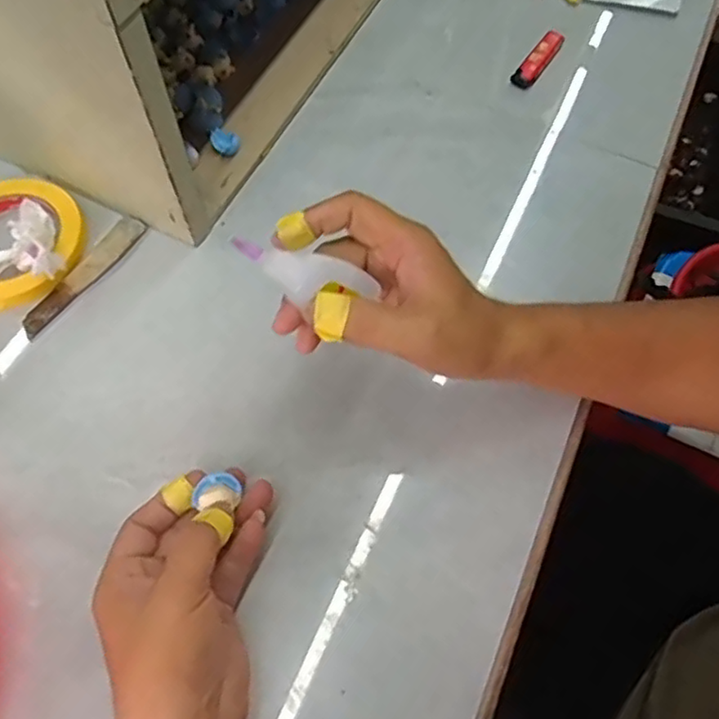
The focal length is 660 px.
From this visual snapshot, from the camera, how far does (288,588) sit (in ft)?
1.42

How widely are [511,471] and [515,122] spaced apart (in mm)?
318

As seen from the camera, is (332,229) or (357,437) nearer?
(332,229)

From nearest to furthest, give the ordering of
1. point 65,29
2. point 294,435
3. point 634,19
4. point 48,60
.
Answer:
point 65,29, point 48,60, point 294,435, point 634,19

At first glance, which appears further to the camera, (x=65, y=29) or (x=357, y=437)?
(x=357, y=437)

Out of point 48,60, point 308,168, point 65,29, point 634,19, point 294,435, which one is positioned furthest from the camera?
point 634,19

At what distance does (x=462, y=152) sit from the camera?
549 millimetres

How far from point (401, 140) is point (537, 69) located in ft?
0.50

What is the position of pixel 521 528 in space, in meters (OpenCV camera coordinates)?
(0.106, 0.108, 0.441)

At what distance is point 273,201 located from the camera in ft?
1.75

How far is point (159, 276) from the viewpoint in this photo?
0.50m

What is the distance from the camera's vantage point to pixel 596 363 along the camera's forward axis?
419 mm

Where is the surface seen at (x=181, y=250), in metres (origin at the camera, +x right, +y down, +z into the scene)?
(-0.141, -0.087, 0.516)

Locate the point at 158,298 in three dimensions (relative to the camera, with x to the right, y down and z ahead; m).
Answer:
(-0.152, -0.047, 0.498)

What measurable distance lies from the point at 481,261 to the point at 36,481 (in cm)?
36.2

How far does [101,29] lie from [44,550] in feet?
1.03

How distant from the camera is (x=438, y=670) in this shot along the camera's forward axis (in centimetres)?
41.6

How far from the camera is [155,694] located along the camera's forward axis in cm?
32.6

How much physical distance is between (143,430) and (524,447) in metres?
0.26

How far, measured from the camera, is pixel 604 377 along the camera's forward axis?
432mm

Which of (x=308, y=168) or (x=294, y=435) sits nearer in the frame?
(x=294, y=435)

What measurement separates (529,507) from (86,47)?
0.39 metres

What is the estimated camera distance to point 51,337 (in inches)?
19.24
